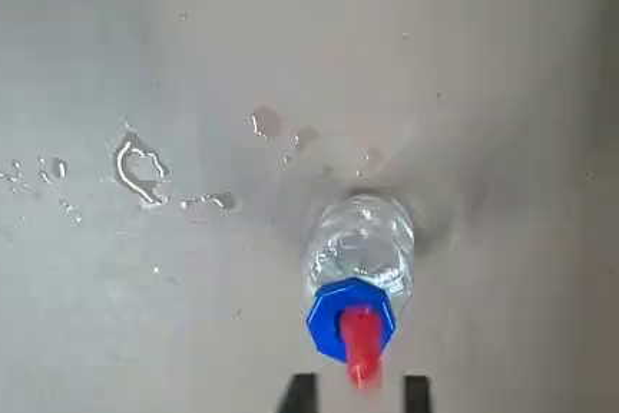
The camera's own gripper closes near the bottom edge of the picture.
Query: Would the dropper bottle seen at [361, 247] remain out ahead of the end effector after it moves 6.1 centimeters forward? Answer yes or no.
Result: Yes.
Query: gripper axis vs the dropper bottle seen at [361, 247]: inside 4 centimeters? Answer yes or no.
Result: Yes.
